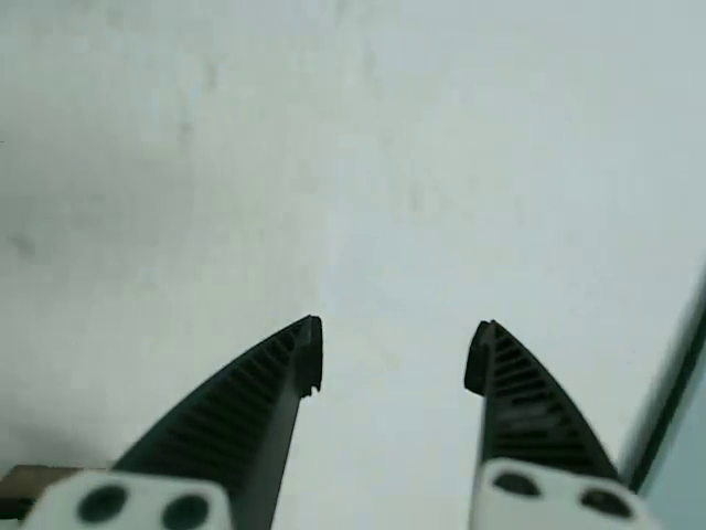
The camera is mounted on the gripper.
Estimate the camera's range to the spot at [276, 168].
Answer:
217 millimeters
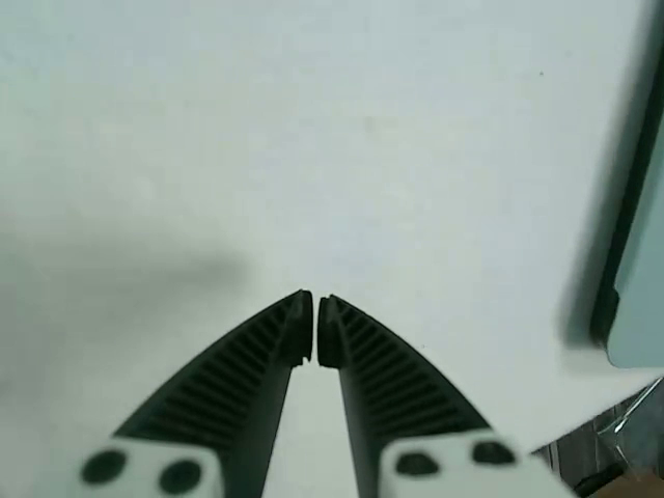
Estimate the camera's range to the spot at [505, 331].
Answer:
198 millimeters
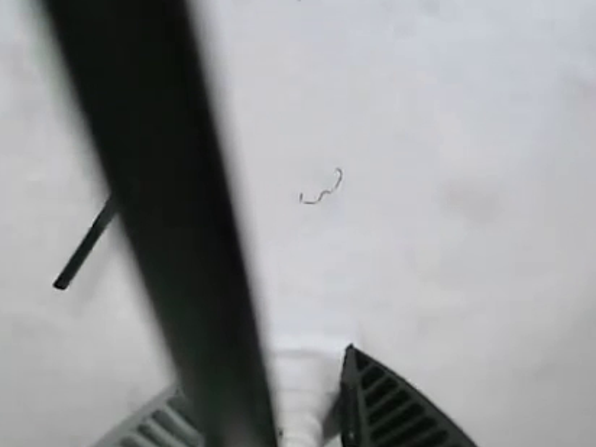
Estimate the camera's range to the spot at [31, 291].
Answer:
178 millimeters
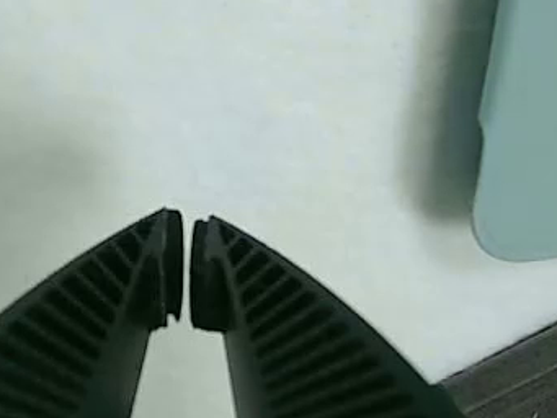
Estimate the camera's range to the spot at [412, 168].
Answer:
175 millimeters
